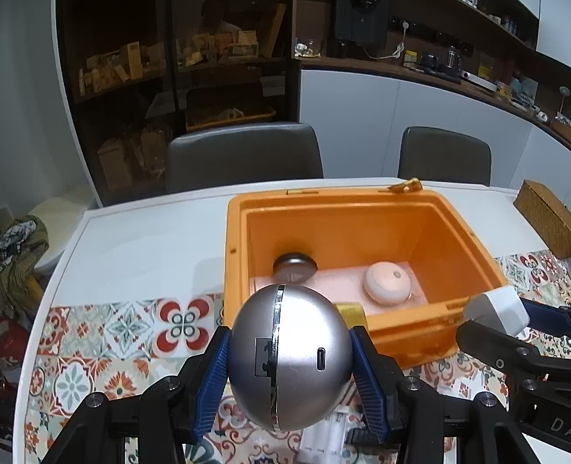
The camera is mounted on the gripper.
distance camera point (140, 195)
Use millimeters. 1068 mm
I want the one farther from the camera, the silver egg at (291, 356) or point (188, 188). point (188, 188)
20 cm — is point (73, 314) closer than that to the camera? no
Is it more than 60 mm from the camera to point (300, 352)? yes
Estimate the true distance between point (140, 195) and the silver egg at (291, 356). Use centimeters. 119 cm
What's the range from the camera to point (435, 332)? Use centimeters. 22 cm
